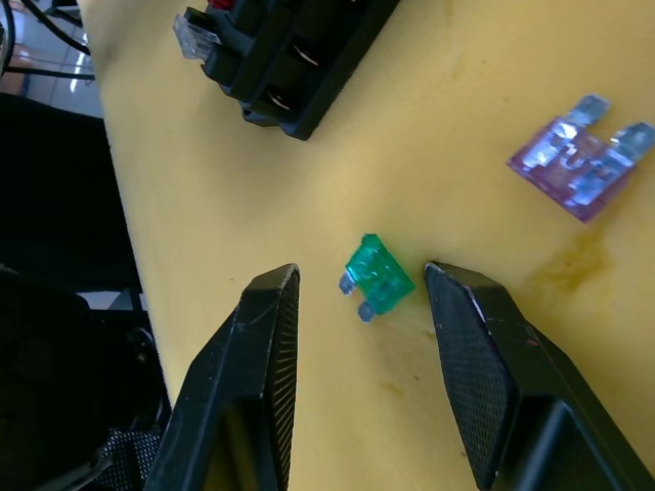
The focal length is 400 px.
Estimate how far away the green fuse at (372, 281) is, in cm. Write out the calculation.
Physical size ≈ 1.8 cm
Edges: (352, 255), (393, 308)
Size in pixels = √((393 − 352)² + (308 − 255)²) = 67 px
Distance from the camera = focal length × physical size ÷ size in pixels = 400 × 1.8 ÷ 67 = 10.7 cm
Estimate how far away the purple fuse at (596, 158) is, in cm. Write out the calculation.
Physical size ≈ 1.7 cm
Edges: (551, 122), (625, 181)
Size in pixels = √((625 − 551)² + (181 − 122)²) = 95 px
Distance from the camera = focal length × physical size ÷ size in pixels = 400 × 1.7 ÷ 95 = 7.2 cm
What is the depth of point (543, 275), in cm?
8.1
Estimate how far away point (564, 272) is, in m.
0.078
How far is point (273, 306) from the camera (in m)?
0.073
